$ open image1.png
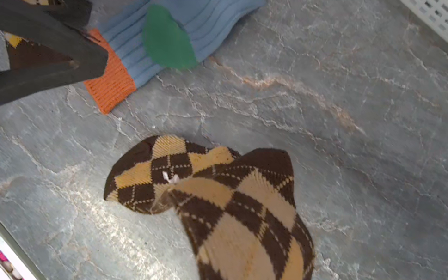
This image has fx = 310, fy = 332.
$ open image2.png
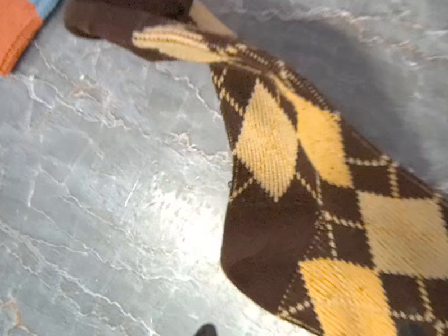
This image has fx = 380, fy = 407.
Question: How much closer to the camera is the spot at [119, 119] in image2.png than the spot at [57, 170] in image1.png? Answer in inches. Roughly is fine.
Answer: 3 inches

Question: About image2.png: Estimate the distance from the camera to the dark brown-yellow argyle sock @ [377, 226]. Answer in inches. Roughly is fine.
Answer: about 6 inches

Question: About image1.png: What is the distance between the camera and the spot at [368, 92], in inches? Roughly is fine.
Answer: about 11 inches

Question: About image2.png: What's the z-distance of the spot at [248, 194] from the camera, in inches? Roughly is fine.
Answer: about 7 inches

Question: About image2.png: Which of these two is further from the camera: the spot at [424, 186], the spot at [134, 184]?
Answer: the spot at [134, 184]

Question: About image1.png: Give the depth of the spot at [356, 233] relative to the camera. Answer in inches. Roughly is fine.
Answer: about 11 inches

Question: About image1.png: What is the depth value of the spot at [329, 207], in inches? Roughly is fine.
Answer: about 11 inches

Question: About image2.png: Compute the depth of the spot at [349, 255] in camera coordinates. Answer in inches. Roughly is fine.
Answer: about 6 inches

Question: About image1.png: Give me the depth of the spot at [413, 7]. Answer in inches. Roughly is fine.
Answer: about 11 inches

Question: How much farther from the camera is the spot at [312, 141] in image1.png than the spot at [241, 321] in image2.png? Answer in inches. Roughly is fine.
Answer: 4 inches

